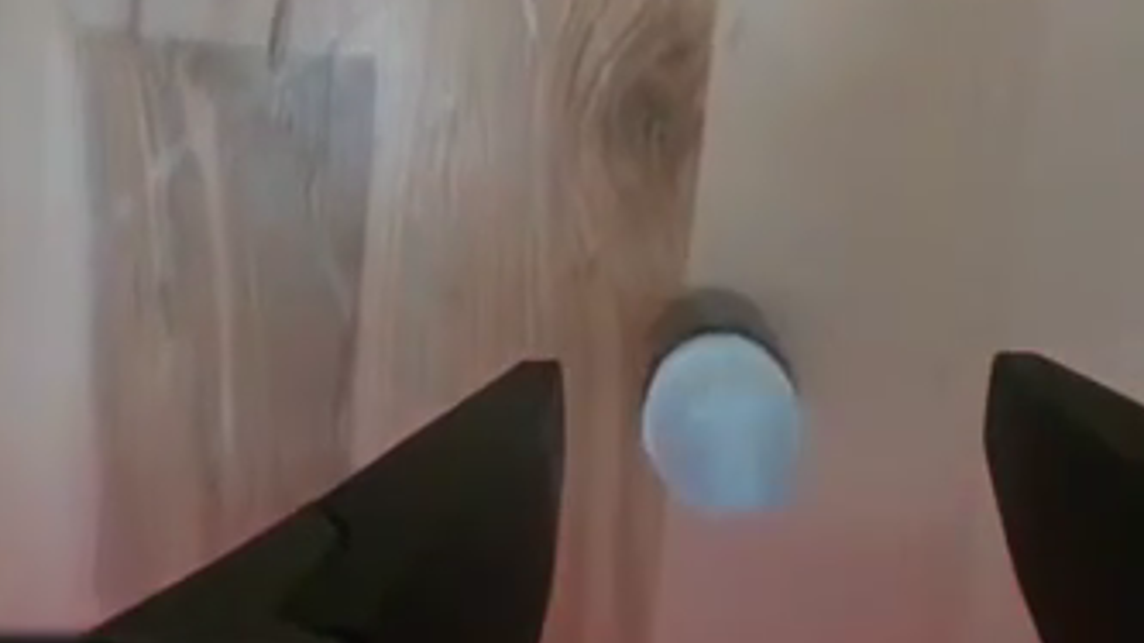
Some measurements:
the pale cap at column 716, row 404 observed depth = 0.120 meters
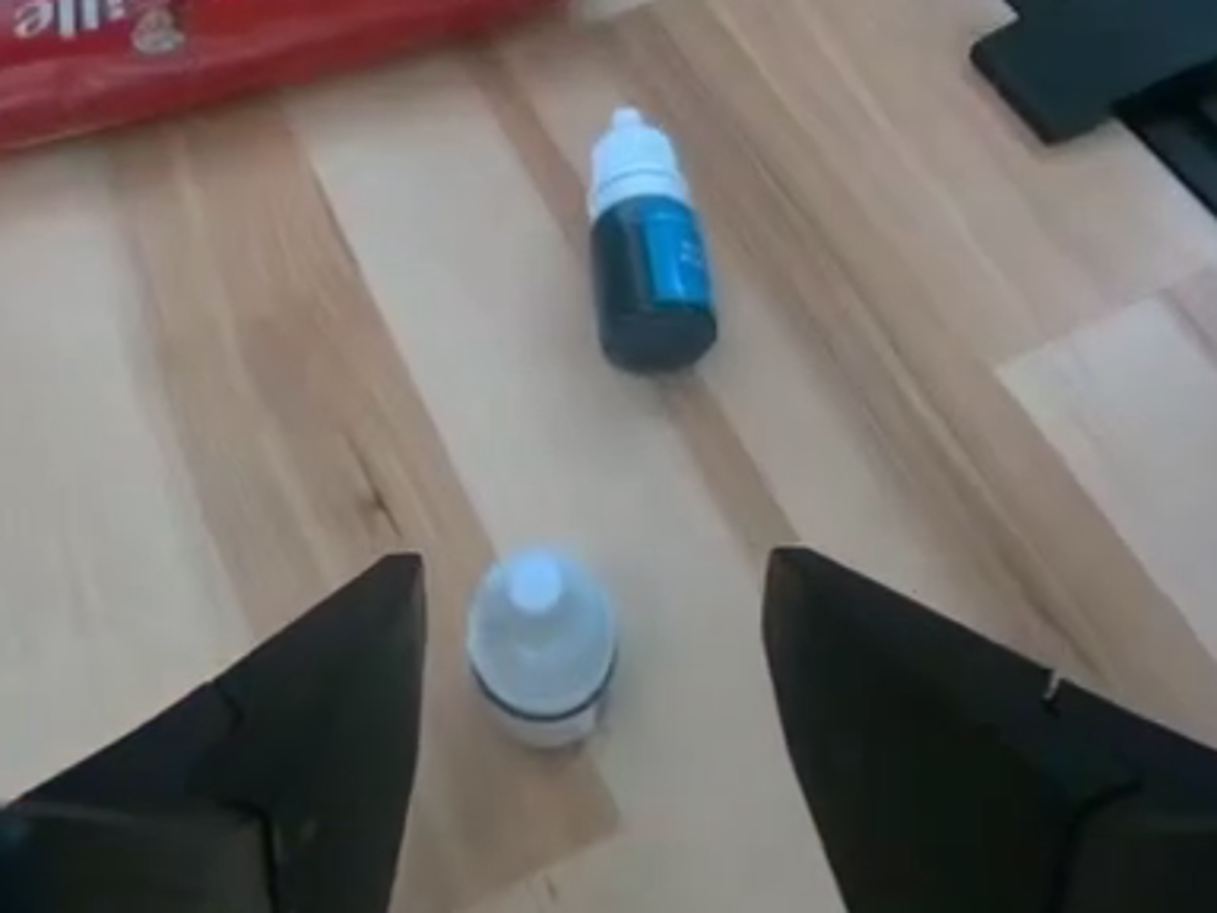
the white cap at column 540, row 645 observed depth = 0.128 meters
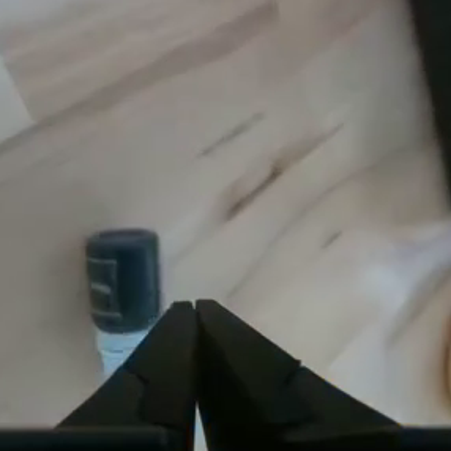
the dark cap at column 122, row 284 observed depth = 0.129 meters
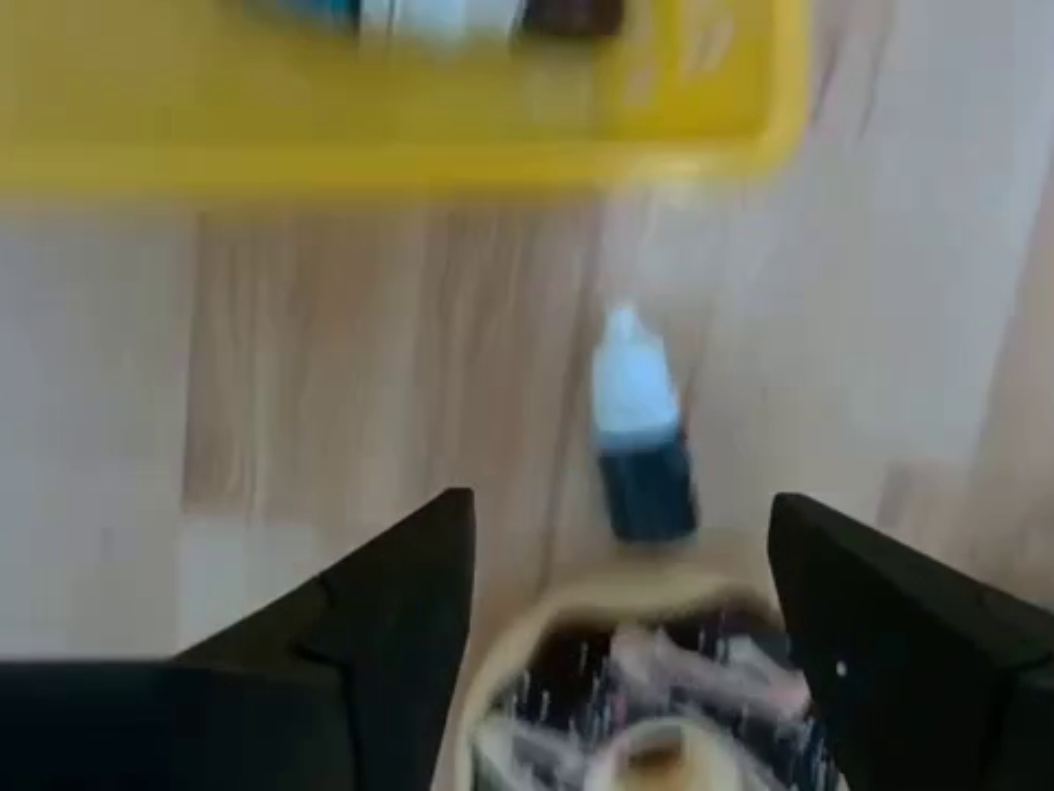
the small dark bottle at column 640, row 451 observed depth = 0.152 meters
